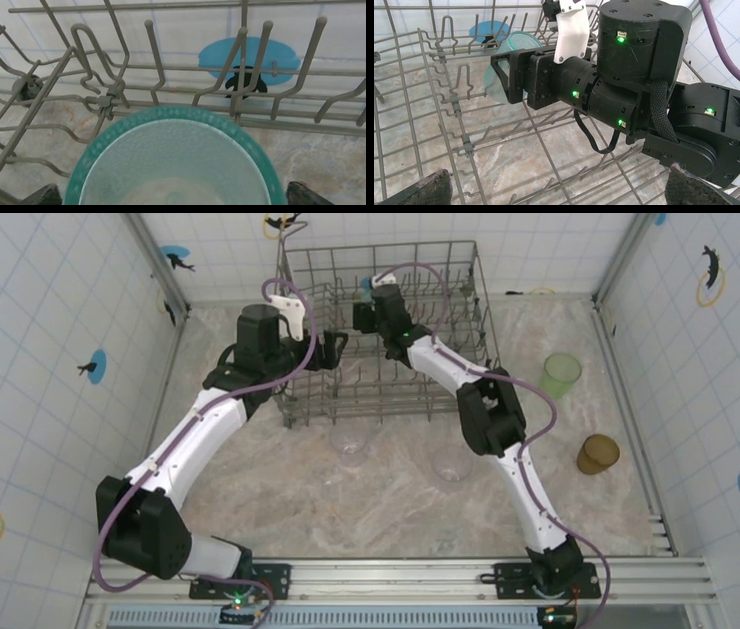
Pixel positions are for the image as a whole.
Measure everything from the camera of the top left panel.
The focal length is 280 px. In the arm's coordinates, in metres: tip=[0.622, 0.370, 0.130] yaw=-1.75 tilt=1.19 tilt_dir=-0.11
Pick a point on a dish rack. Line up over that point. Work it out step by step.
Dish rack: at (151, 7)
Spot straight below the gripper: (173, 198)
Error right in the picture ≈ -0.022 m
Error up in the picture ≈ 0.176 m
Picture right, in the arm's axes = (cos(yaw), sin(yaw)) = (cos(-1.75), sin(-1.75)) = (-0.178, -0.984)
Picture up, in the arm's axes = (-sin(yaw), cos(yaw)) = (0.984, -0.178)
Move = error right * picture right + error up * picture up = -0.022 * (-0.178, -0.984) + 0.176 * (0.984, -0.178) = (0.177, -0.010) m
Target = tip + move = (0.622, 0.370) + (0.177, -0.010) = (0.799, 0.360) m
Length of the move = sqrt(0.177^2 + (-0.010)^2) = 0.177 m
Already lined up (within 0.02 m)? 0.177 >= 0.02, so no
